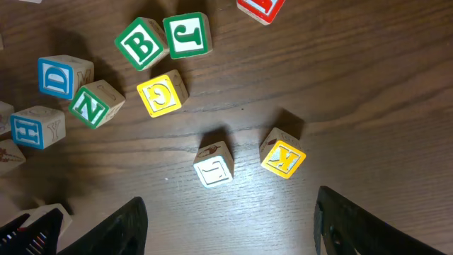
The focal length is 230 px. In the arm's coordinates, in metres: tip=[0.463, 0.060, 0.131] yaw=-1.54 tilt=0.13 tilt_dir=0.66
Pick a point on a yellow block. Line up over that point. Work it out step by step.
Yellow block: at (284, 159)
Going straight down, the gripper lands at: (235, 117)
Error right in the picture ≈ 0.044 m
Error up in the picture ≈ -0.030 m
Picture right, in the arm's axes = (cos(yaw), sin(yaw)) = (cos(-1.54), sin(-1.54)) = (0.031, -1.000)
Picture up, in the arm's axes = (-sin(yaw), cos(yaw)) = (1.000, 0.031)
Move = error right × picture right + error up × picture up = 0.044 × (0.031, -1.000) + (-0.030) × (1.000, 0.031) = (-0.029, -0.045) m
Target = tip + move = (0.463, 0.060) + (-0.029, -0.045) = (0.434, 0.015) m
Length of the move = √((-0.029)² + (-0.045)²) = 0.054 m
Lined up before moving (within 0.02 m)? 0.054 ≥ 0.02, so no
